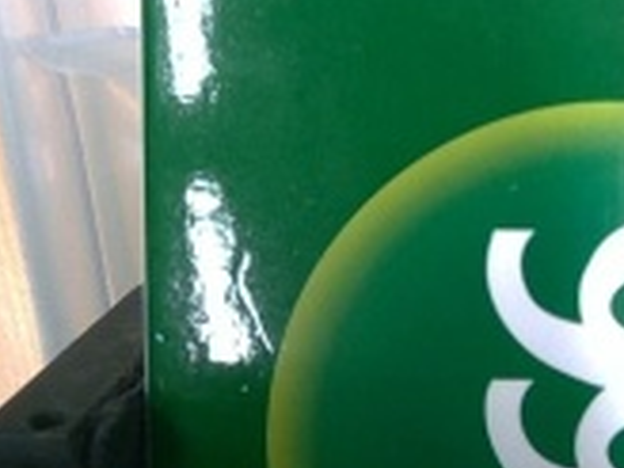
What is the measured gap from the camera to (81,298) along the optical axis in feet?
0.658

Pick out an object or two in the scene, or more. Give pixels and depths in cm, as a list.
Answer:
- glossy green box (606, 291): 6.3 cm

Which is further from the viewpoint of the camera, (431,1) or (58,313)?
(58,313)

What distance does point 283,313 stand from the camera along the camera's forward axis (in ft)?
0.227

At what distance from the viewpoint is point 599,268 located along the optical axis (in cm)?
6.3

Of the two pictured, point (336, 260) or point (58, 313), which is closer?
point (336, 260)

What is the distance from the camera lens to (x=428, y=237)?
65mm

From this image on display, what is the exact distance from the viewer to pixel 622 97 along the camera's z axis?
2.40 inches

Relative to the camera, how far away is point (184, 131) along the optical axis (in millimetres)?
70

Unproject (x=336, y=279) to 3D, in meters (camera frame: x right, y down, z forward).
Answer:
(0.002, 0.004, 0.068)

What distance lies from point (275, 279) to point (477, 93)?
0.072 feet

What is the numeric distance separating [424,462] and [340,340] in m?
0.012

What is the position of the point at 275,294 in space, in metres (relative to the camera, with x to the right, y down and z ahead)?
(-0.003, 0.005, 0.069)

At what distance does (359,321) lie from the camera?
0.067 metres

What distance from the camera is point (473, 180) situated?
0.064m

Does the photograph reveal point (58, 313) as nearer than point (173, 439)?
No
